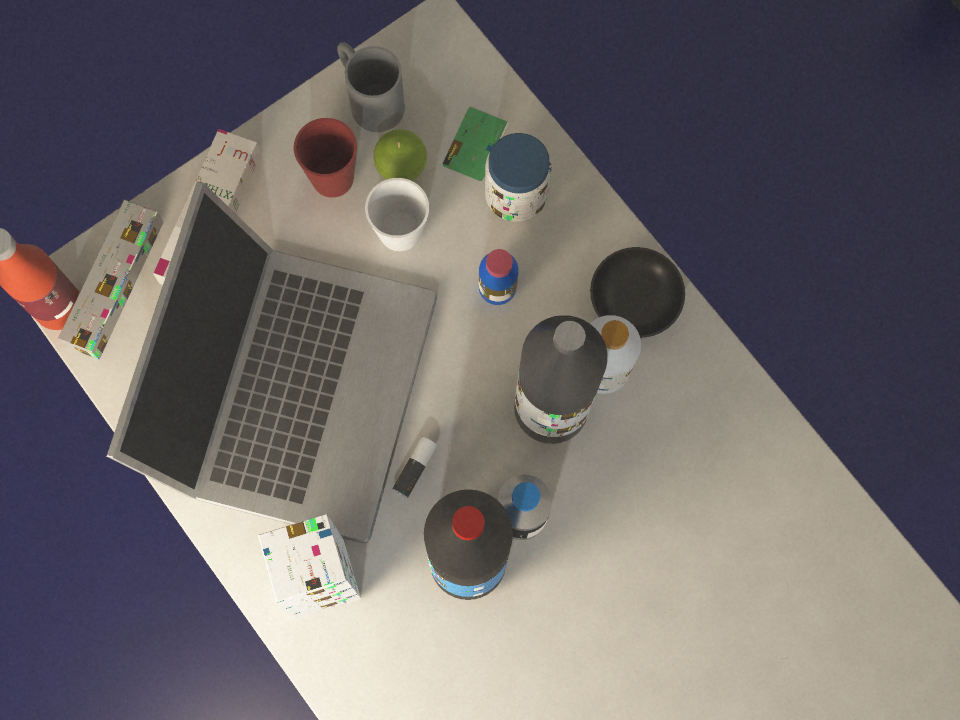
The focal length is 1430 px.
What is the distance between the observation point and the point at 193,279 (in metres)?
1.552

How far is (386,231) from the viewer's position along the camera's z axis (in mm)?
1728

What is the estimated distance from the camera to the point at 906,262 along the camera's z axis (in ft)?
8.847

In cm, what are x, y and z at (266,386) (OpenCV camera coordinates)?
(-25.0, 3.1, 166.9)

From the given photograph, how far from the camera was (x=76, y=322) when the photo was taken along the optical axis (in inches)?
65.38

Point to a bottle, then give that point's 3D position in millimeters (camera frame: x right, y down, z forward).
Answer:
(559, 378), at (79, 18, 1422)

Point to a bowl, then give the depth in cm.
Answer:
(639, 289), 171.2 cm

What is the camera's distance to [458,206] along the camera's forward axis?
1742mm

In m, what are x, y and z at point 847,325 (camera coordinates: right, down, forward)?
(0.687, -0.064, 2.664)

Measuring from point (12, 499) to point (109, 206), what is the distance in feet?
1.897

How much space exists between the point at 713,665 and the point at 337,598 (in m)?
0.430

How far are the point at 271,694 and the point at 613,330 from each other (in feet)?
4.022

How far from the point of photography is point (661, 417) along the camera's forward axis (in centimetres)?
167.7

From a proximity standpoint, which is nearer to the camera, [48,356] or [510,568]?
[510,568]

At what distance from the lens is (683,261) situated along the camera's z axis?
2.693 m

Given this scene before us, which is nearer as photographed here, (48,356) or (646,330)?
(646,330)

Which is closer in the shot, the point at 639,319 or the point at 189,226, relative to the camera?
the point at 189,226

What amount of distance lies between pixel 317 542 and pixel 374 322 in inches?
13.66

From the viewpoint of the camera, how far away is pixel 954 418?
2.621 metres
